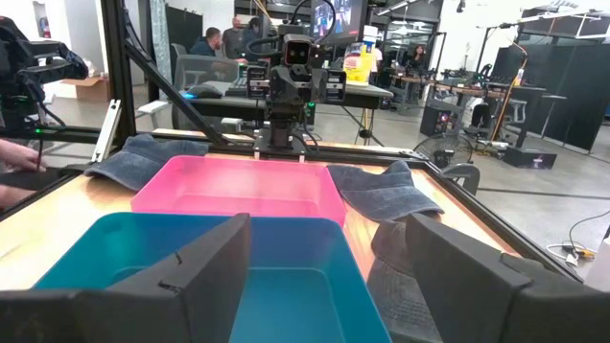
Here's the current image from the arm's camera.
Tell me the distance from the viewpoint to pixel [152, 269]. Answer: ~0.06 m
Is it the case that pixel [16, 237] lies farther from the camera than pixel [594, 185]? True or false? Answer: false
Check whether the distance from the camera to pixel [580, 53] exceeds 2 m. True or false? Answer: true
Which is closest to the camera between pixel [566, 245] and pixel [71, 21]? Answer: pixel [566, 245]
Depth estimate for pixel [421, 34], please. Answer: ~4.75 m
